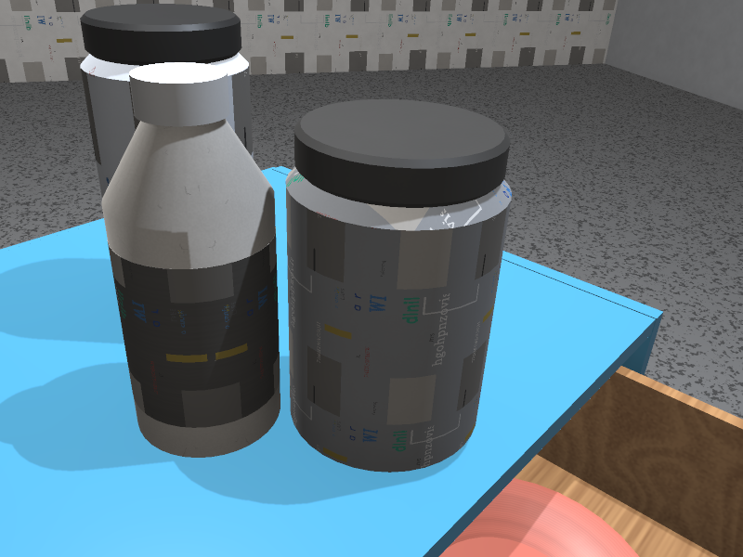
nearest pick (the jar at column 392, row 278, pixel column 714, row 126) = jar at column 392, row 278
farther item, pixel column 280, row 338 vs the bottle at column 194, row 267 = pixel column 280, row 338
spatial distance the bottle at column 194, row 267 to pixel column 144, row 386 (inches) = 2
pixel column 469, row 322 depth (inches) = 9
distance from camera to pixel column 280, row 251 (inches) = 16
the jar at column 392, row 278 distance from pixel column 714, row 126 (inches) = 126
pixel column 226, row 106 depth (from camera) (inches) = 8
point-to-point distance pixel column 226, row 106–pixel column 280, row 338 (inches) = 5
